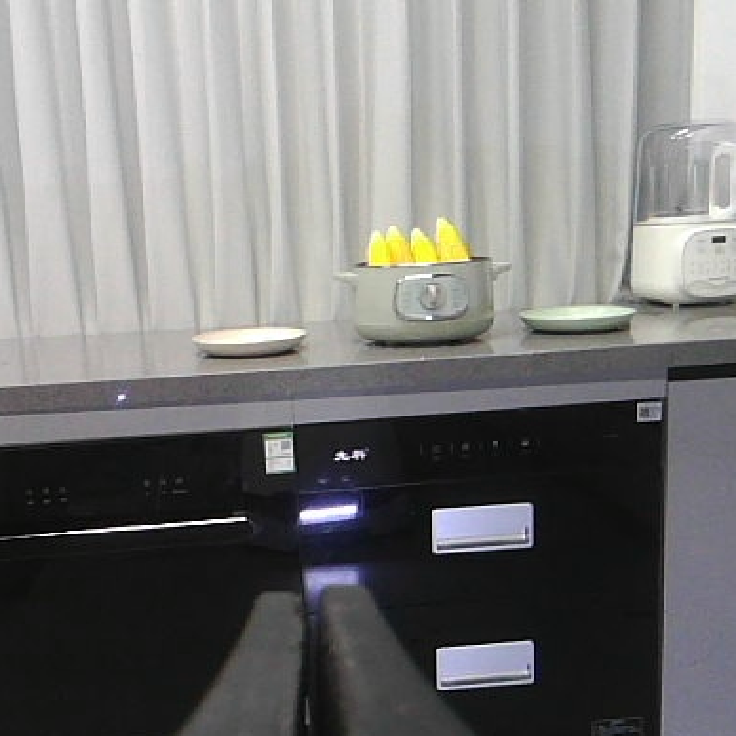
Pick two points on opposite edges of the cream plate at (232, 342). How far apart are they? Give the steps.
Actual size ≈ 17.2 cm
Endpoints: (194, 342), (299, 342)
Size in pixels = 299 - 194 = 105 px
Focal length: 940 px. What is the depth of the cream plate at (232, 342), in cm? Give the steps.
Depth = focal length · actual size / size in pixels = 940 · 17.2 / 105 = 154.0 cm
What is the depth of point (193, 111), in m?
1.917
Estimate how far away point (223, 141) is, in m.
1.914
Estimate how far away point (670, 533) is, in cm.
151.2
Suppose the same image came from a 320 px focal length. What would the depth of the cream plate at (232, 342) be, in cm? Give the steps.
Depth = focal length · actual size / size in pixels = 320 · 17.2 / 105 = 52.4 cm
